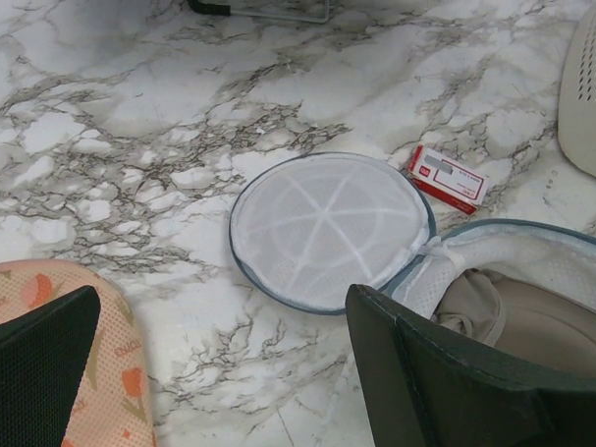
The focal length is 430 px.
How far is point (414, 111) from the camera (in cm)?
43.7
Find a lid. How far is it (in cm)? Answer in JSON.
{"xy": [330, 228], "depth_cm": 33.9}
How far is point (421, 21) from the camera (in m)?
0.481
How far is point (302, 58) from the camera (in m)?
0.452
